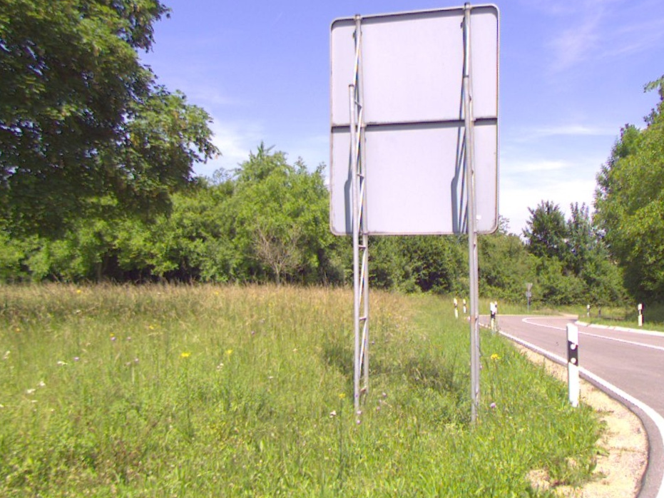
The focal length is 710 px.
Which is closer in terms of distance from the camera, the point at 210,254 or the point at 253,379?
the point at 253,379

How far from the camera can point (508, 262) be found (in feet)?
240

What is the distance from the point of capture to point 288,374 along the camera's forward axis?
8.23m

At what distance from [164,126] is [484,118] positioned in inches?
327

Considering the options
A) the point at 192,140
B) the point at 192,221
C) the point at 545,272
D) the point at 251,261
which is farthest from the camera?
the point at 545,272

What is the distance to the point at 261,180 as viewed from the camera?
4465 cm

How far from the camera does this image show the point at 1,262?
49885 millimetres

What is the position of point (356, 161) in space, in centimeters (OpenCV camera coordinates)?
(28, -95, 801)

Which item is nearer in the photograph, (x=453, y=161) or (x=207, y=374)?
(x=207, y=374)

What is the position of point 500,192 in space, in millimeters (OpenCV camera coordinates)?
(1909, -608, 7963)

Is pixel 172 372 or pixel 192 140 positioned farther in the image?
pixel 192 140

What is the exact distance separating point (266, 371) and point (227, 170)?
43.9m

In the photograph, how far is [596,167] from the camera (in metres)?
49.3

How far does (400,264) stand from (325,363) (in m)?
49.8

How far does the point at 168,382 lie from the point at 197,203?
42.5 metres

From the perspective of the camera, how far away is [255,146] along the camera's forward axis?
49577 mm

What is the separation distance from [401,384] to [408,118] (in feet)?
9.81

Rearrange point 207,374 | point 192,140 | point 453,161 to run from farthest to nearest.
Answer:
point 192,140, point 453,161, point 207,374

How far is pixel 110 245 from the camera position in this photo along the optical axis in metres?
49.8

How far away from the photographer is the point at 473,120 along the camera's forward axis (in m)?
7.96

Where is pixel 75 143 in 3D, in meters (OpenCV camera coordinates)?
(-5.14, -2.04, 14.49)

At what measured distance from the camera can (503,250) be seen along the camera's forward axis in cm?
7613

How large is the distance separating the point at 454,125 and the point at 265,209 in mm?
35379
